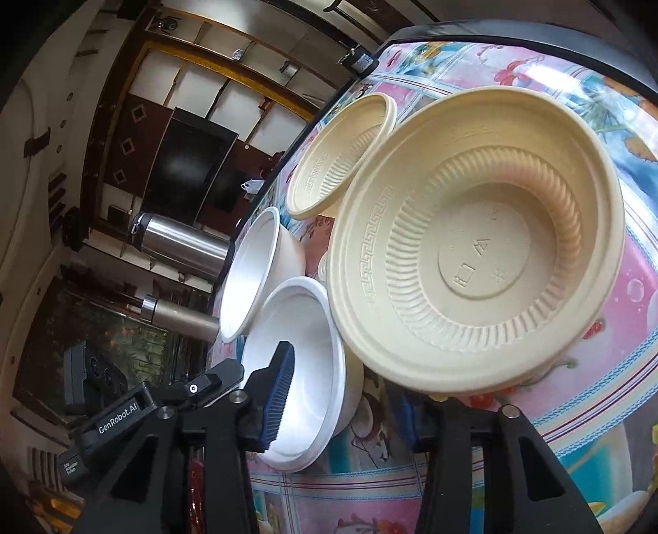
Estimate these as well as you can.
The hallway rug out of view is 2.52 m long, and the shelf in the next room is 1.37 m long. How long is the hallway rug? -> The hallway rug is 2.52 m long.
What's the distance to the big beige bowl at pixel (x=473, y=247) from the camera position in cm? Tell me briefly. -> 12.0 centimeters.
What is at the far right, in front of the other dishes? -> It is a large beige bowl with a ridged ring inside.
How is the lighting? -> The table is well lit, with a bright glare on its covering near the top right.
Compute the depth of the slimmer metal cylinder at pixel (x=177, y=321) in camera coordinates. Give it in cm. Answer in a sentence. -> That's 45.8 centimeters.
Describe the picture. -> A sideways wide-angle view shows black gripper jaws near beige and white bowls on a colourful patterned tablecloth, with metal cylinders and a room behind.
